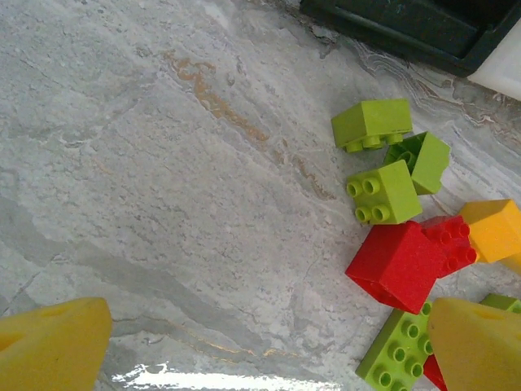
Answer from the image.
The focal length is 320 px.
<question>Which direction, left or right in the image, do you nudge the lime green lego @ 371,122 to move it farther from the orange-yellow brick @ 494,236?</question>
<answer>left</answer>
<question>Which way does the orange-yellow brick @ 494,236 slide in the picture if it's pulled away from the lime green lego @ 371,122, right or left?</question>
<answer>right</answer>
